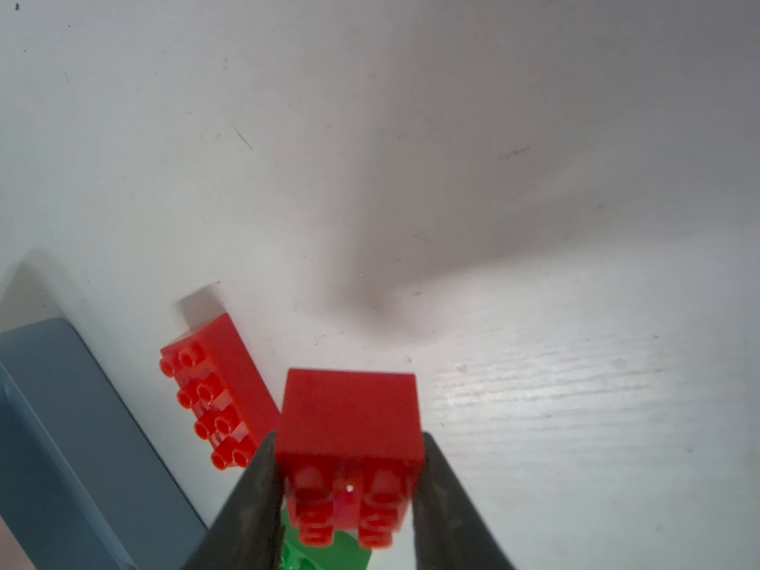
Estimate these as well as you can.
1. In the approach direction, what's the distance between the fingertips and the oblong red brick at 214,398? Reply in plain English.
Looking down the gripper's axis, the fingertips are behind the oblong red brick at 214,398 by 5.5 centimetres.
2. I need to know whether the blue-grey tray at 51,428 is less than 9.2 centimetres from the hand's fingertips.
Nope
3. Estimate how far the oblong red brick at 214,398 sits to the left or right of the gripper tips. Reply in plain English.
Seen from the wrist camera, the oblong red brick at 214,398 is offset from the fingertips by 5.8 centimetres left.
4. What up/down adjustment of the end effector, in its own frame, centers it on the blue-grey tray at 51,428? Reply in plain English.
The up/down offset of the blue-grey tray at 51,428 from the tool axis, in the gripper's frame, is 9.3 centimetres down.
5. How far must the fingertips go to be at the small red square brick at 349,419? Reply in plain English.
Right now, the small red square brick at 349,419 is 2.0 centimetres from the gripper tips.
